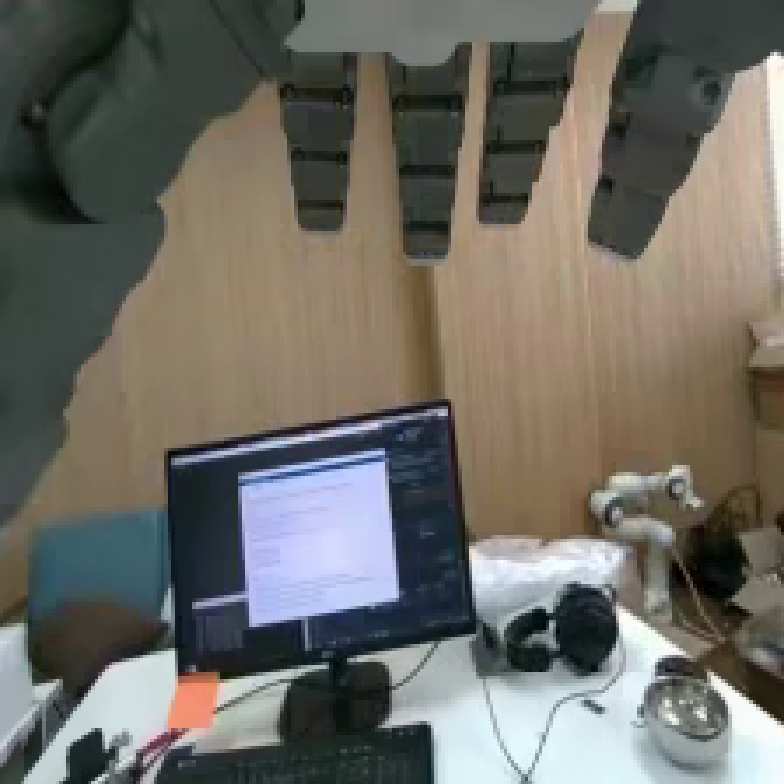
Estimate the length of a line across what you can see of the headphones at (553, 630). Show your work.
Physical size ≈ 20.9 cm
Edge pixels: (505, 630), (617, 630)
Apparent size = 617 - 505 = 112 px
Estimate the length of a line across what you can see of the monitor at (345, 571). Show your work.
Physical size ≈ 53.1 cm
Edge pixels: (177, 591), (466, 558)
Apparent size = √((466 - 177)² + (591 - 558)²) = 291 px
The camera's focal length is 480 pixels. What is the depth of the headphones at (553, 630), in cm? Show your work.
Distance = focal length · physical size / apparent size = 480 · 20.9 / 112 = 89.6 cm
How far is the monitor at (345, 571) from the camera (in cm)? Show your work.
Distance = focal length · physical size / apparent size = 480 · 53.1 / 291 = 87.6 cm
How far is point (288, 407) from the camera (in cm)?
255.0
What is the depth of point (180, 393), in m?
2.478
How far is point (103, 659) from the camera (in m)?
1.795
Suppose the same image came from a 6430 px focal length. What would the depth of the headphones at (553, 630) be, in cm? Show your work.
Distance = focal length · physical size / apparent size = 6430 · 20.9 / 112 = 1199.9 cm
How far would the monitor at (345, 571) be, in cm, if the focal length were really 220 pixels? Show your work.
Distance = focal length · physical size / apparent size = 220 · 53.1 / 291 = 40.1 cm
